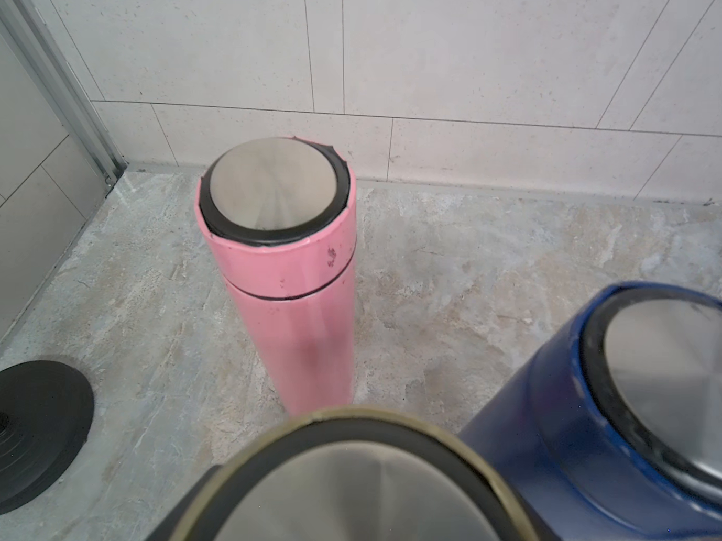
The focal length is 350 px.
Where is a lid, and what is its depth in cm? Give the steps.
Pixel: (274, 192)
Edge pixels: (200, 191), (348, 191)
Span in the image = 348 - 200 = 148 px
Physical span ≈ 5.5 cm
Distance from the camera = focal length * physical span / span in the image = 350 * 5.5 / 148 = 13.0 cm
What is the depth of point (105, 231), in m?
0.42
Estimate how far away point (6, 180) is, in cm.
36.5
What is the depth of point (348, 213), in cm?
13.0
